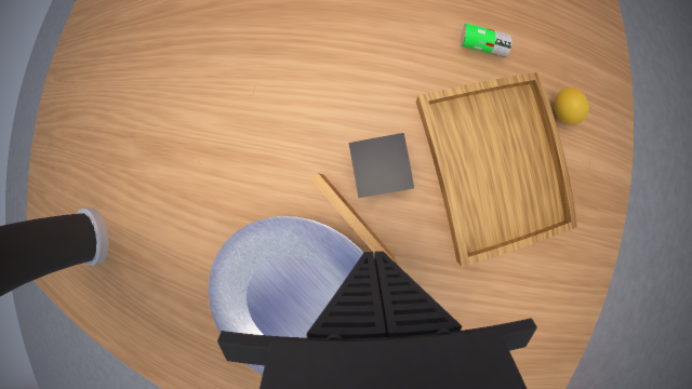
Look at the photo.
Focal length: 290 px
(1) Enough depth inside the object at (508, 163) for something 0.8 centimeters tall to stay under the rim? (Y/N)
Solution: Y.
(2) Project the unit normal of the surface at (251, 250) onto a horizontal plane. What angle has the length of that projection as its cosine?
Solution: About 72 degrees.
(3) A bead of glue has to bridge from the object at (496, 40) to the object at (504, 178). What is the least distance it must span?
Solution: About 2.5 centimeters.
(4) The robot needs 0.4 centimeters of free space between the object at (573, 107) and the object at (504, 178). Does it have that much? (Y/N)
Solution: Y.
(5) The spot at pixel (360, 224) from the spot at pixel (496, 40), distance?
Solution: About 22.7 centimeters.
